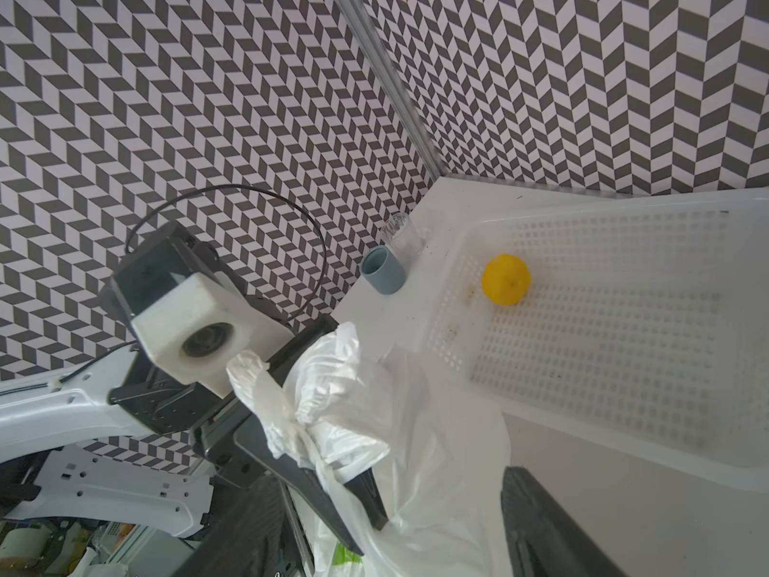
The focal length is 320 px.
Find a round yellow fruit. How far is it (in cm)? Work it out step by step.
Location: (506, 278)
Edges: (495, 302), (517, 257)
Size in the image = sqrt((517 - 495)**2 + (302 - 257)**2) = 50 px
Real size ~ 7.1 cm
Depth = focal length * real size / size in the image = 320 * 7.1 / 50 = 45.4 cm
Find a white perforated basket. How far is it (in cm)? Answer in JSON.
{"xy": [636, 374], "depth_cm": 37.9}
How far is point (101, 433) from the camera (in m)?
0.267
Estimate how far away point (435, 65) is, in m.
0.586
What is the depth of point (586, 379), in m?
0.406
